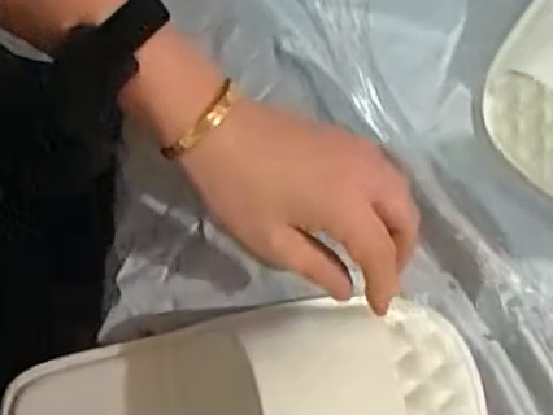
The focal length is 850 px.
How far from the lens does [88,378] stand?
491 millimetres

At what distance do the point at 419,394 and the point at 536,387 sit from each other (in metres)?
0.072

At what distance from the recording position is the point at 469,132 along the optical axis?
0.534m

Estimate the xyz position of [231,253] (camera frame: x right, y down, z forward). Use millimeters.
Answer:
(-27, 27, 511)

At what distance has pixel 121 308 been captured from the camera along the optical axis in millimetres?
501

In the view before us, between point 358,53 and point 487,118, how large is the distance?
86 mm

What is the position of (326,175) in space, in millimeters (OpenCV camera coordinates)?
(24, -16, 415)

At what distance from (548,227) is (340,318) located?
143 millimetres

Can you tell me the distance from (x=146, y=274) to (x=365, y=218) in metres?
0.148

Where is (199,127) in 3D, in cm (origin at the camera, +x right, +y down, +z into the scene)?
(-3.8, -3.9, 41.0)

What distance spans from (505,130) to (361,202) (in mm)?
153

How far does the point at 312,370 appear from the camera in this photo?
0.482 metres

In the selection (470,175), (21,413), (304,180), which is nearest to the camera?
(304,180)

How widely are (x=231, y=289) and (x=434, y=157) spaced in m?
0.148

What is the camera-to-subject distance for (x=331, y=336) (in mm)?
490

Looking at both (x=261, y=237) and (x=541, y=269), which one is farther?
(x=541, y=269)

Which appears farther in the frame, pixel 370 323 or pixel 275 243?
pixel 370 323

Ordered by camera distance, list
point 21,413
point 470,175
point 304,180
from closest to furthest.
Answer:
point 304,180
point 21,413
point 470,175

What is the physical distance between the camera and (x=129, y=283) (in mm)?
503

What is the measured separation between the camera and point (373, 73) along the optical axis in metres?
0.533

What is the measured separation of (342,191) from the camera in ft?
1.373

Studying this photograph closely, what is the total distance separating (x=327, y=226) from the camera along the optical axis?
1.378 ft
